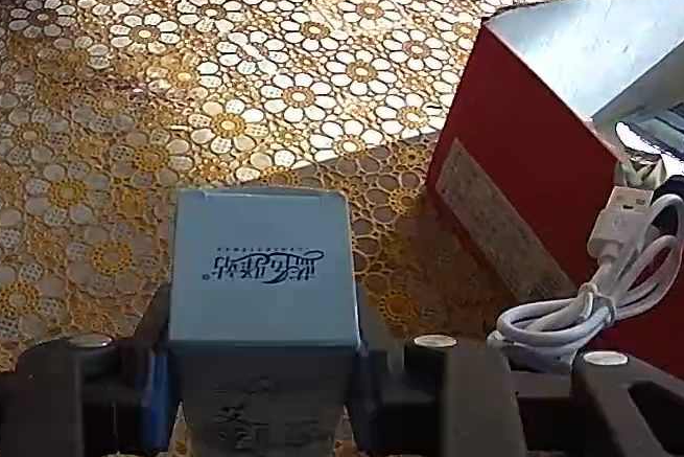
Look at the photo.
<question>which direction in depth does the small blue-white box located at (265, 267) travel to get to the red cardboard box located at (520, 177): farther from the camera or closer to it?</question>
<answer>Farther.</answer>
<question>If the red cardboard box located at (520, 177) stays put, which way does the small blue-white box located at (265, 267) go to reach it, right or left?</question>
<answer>Right.</answer>
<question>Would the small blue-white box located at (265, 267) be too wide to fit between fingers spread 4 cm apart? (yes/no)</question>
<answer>No.</answer>
